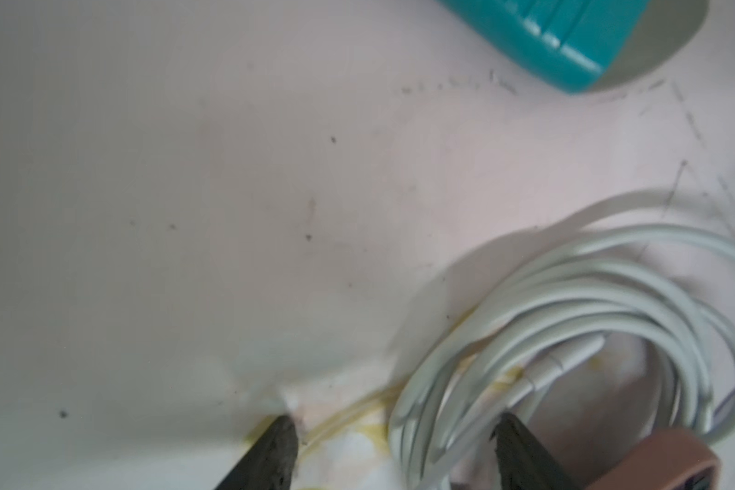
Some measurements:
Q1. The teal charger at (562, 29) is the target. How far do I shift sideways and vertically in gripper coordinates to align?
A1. right: 34 millimetres, up: 98 millimetres

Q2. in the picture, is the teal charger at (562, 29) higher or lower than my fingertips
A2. higher

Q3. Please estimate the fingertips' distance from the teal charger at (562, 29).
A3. approximately 105 millimetres

